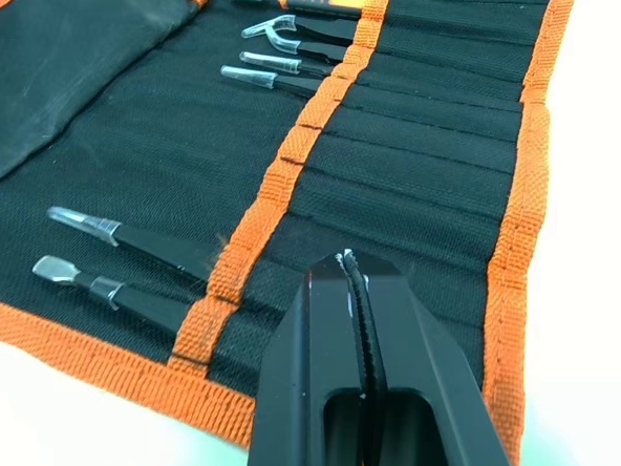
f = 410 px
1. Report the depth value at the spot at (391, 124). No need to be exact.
around 0.14 m
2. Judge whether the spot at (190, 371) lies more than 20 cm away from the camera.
no
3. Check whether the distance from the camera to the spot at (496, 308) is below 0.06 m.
no
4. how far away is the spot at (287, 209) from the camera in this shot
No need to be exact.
around 0.12 m
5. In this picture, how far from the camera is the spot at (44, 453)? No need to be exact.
around 0.09 m
